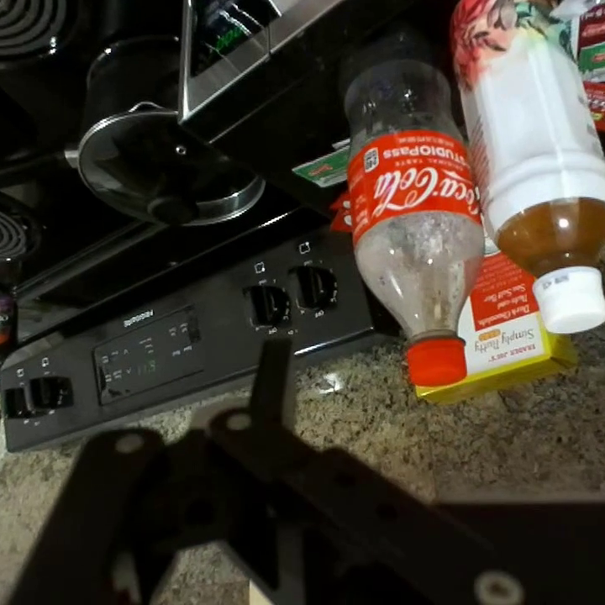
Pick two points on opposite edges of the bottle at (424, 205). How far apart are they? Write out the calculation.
Physical size ≈ 6.9 cm
Edges: (351, 214), (477, 199)
Size in pixels = √((477 − 351)² + (214 − 199)²) = 127 px
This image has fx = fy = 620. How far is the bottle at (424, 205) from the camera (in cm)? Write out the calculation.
Depth = focal length × physical size ÷ size in pixels = 620 × 6.9 ÷ 127 = 33.7 cm
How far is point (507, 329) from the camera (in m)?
0.53
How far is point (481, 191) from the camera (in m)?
0.33
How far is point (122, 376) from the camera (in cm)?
92.0
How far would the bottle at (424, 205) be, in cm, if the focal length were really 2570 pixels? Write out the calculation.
Depth = focal length × physical size ÷ size in pixels = 2570 × 6.9 ÷ 127 = 139.6 cm
